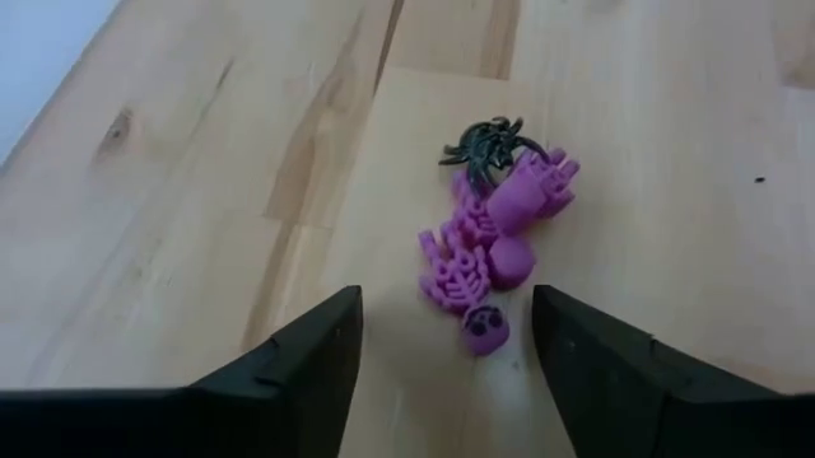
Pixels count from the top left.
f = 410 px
**Question:** What's the range from the camera to the small black spider? (Unit: centimetres)
**Answer:** 11.7cm

**Question:** Relative to the hand, does the small black spider fall on the left or right?
**Answer:** right

